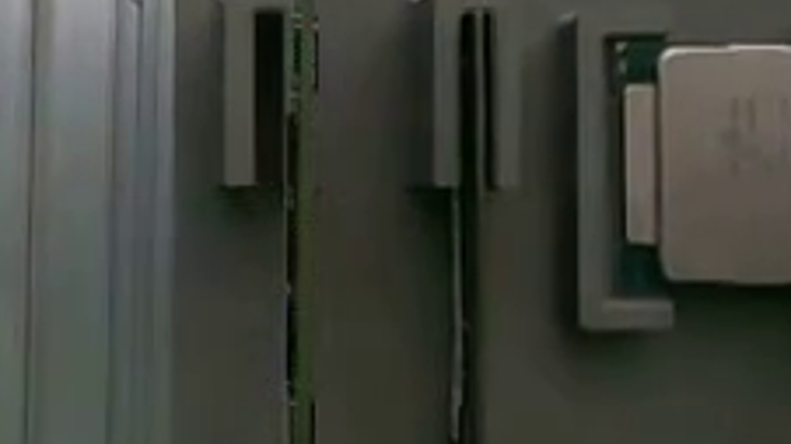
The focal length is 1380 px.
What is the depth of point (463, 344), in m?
0.24
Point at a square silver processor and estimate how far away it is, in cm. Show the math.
Position in the image: (743, 176)
Edge pixels: (757, 47), (757, 284)
Apparent span = 284 - 47 = 237 px
Physical span ≈ 4.3 cm
Distance from the camera = focal length · physical span / apparent span = 1380 · 4.3 / 237 = 25.0 cm
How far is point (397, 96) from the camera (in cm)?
26.0
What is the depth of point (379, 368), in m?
0.26
